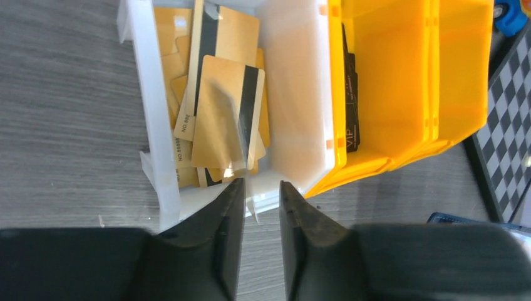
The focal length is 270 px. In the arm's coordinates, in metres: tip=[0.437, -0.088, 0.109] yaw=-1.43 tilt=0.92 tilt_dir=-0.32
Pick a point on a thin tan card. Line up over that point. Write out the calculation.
Thin tan card: pixel (264, 112)
Going straight down, the gripper lands at: (211, 167)
Gap right in the image ≈ 0.050 m
Gap up in the image ≈ 0.045 m
Image right, in the arm's axes = (cos(yaw), sin(yaw)) = (cos(-1.43), sin(-1.43)) = (0.140, -0.990)
Image up, in the arm's axes = (-sin(yaw), cos(yaw)) = (0.990, 0.140)
Move = gap right × image right + gap up × image up = 0.050 × (0.140, -0.990) + 0.045 × (0.990, 0.140) = (0.052, -0.043) m
Target = tip + move = (0.437, -0.088) + (0.052, -0.043) = (0.489, -0.131) m
Length of the move = √(0.052² + (-0.043)²) = 0.067 m
Lined up before moving (within 0.02 m)? 0.067 ≥ 0.02, so no
